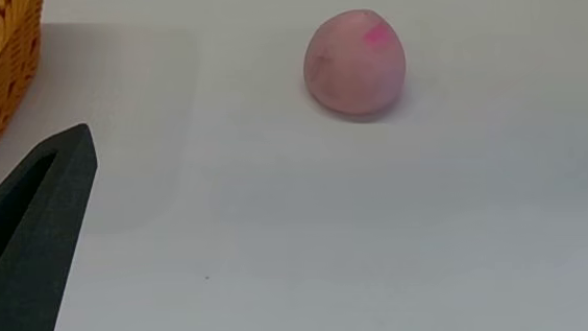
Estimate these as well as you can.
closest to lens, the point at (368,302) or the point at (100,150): The point at (368,302).
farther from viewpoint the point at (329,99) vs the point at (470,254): The point at (329,99).
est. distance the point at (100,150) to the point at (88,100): 2.0 inches.
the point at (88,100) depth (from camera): 16.0 inches.
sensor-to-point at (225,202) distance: 13.5 inches.
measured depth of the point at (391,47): 14.9 inches.
